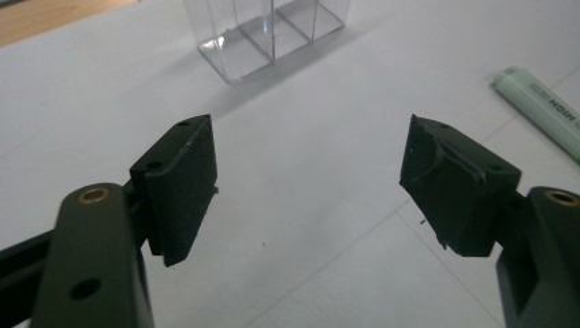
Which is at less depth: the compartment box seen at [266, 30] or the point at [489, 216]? The point at [489, 216]
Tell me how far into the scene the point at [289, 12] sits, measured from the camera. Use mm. Roughly 219 mm
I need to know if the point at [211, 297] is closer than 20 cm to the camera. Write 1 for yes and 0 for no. 1
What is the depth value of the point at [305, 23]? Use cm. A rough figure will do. Roughly 24 cm
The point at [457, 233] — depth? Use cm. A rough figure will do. Roughly 8 cm
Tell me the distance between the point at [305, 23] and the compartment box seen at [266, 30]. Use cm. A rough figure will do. Roughly 4 cm
